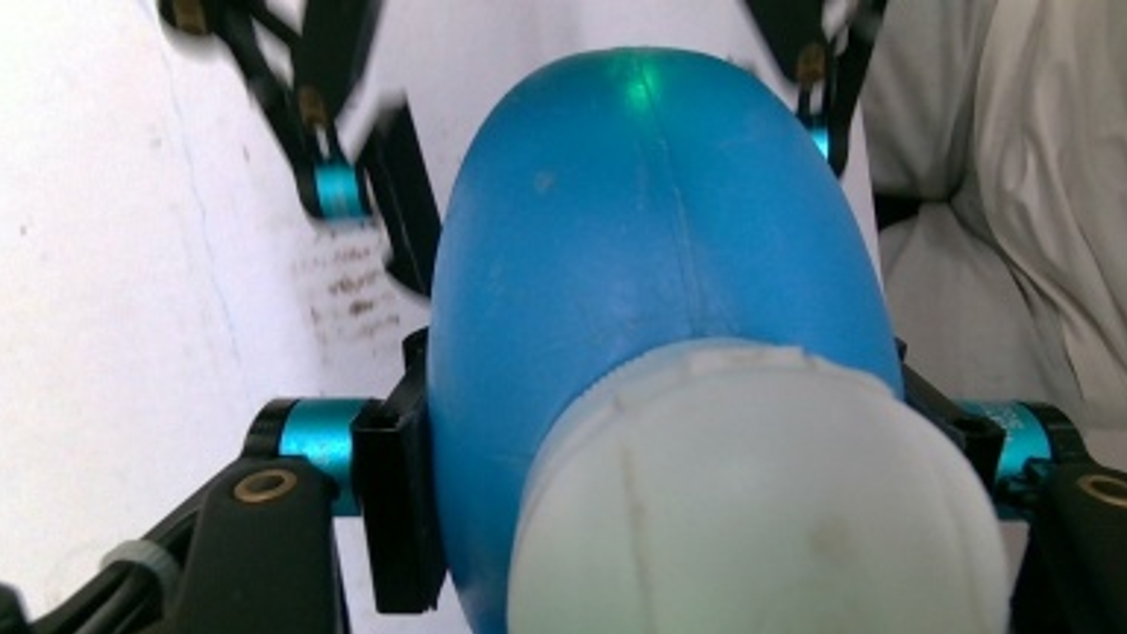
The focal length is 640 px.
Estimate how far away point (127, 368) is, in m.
0.289
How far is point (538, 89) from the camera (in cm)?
9.0
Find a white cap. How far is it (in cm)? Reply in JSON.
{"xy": [761, 553], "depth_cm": 5.4}
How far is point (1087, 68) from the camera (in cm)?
35.3
